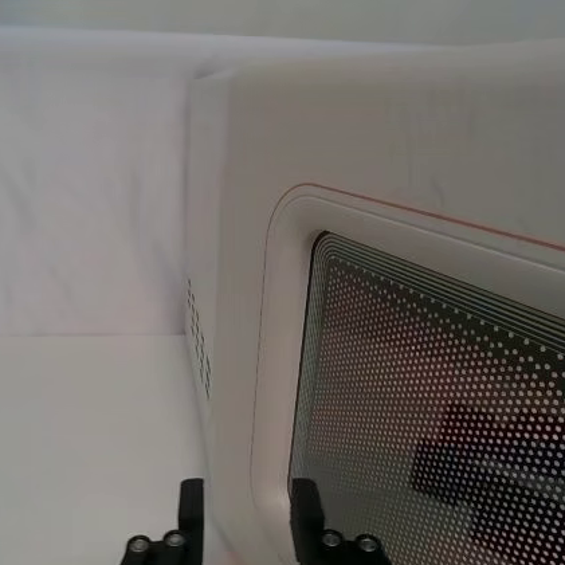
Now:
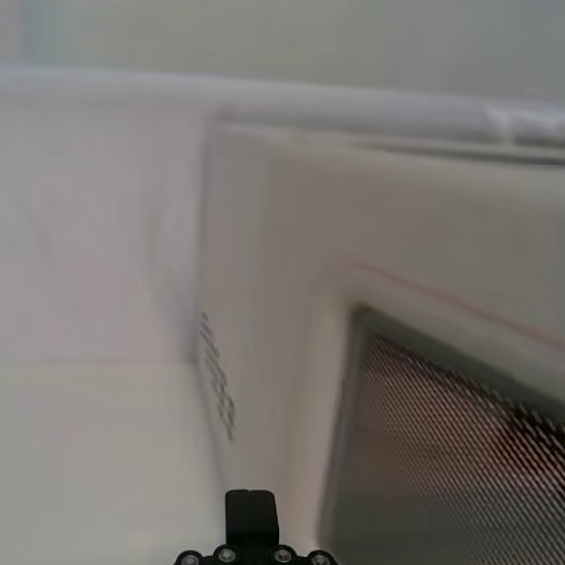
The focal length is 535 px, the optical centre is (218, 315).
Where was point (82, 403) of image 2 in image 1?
[66, 373]
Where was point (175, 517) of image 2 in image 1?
[153, 482]
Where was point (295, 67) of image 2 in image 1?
[283, 29]
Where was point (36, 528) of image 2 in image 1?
[10, 493]
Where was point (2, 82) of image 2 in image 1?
out of view
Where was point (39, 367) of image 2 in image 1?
[25, 339]
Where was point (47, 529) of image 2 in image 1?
[21, 494]
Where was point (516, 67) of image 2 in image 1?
[514, 24]
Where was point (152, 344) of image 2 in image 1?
[139, 315]
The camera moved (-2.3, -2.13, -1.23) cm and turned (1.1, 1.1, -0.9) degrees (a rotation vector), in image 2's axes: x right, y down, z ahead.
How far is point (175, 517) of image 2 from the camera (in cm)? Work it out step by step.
Same point in image 1: (153, 482)
Lens distortion: small
Without the rotation = (153, 482) rotated by (-1.1, -1.1, 0.9) degrees = (139, 493)
Shift in x = 139 - 175 = -36 px
Pixels from centre = 139 - 218 = -79 px
Depth = (focal length × move right - pixels from centre × move ahead) / shift = (535 × (-2.3) - (-79) × (-1.23)) / (-36) = (-1230.5 - 97.17) / (-36) = -1327.67 / (-36) = 36.9 cm
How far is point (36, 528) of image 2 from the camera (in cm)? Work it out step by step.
Same point in image 1: (10, 493)
Lens distortion: small
Without the rotation = (10, 493) rotated by (-1.1, -1.1, 0.9) degrees = (-6, 502)
Shift in x = -6 - 36 = -42 px
Pixels from centre = -6 - 218 = -224 px
Depth = (focal length × move right - pixels from centre × move ahead) / shift = (535 × (-2.3) - (-224) × (-1.23)) / (-42) = (-1230.5 - 275.52) / (-42) = -1506.02 / (-42) = 35.9 cm
